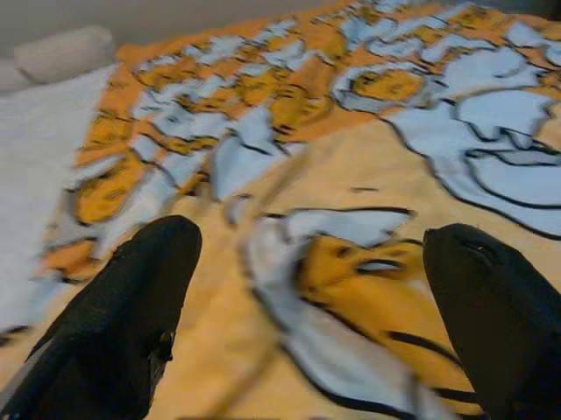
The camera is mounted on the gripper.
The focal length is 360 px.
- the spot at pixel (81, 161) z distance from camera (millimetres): 565
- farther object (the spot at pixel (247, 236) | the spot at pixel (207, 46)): spot at pixel (207, 46)
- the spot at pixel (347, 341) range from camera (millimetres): 234
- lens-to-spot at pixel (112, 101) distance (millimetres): 767
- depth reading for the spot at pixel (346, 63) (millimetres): 683
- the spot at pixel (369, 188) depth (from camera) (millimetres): 344
